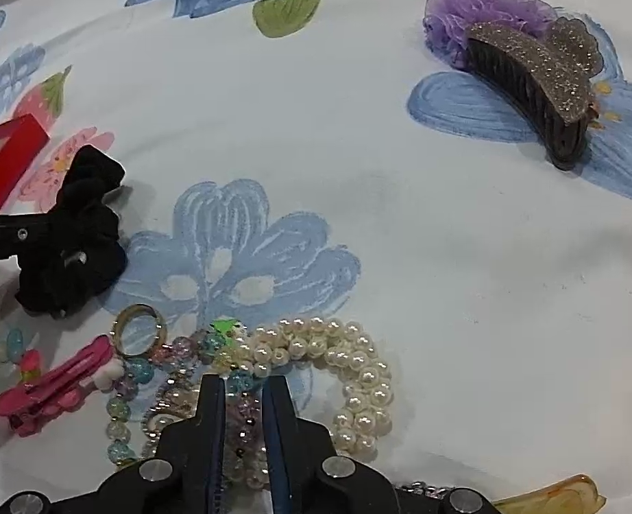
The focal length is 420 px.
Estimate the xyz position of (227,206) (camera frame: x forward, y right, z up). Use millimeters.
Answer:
(180, -38, 22)

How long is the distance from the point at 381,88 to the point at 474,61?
0.183 feet

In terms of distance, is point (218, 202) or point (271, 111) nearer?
point (218, 202)

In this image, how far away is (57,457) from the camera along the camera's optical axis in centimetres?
12.5

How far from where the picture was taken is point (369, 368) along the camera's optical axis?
12.5cm

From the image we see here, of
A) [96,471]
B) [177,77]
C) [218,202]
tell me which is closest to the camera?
[96,471]

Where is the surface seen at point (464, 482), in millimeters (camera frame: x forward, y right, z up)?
(104, 46, -63)

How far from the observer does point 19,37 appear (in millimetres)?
374

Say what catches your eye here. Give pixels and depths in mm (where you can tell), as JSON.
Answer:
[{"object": "pearl bracelet", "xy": [335, 377]}, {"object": "purple ruffle scrunchie", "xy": [465, 7], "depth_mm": 203}, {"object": "floral bedsheet", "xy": [362, 219], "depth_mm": 162}, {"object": "clear bead bracelet", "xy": [123, 412]}]

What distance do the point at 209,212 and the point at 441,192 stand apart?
9.8 cm

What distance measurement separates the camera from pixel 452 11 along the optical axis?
8.16 inches

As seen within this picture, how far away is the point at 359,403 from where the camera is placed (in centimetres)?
11.9

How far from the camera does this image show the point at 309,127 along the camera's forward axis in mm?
197

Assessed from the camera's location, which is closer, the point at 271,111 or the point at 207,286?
the point at 207,286

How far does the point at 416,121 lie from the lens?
0.612ft

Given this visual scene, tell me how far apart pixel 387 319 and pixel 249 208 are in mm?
77

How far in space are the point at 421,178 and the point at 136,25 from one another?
0.309 m

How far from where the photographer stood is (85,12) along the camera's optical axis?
362mm
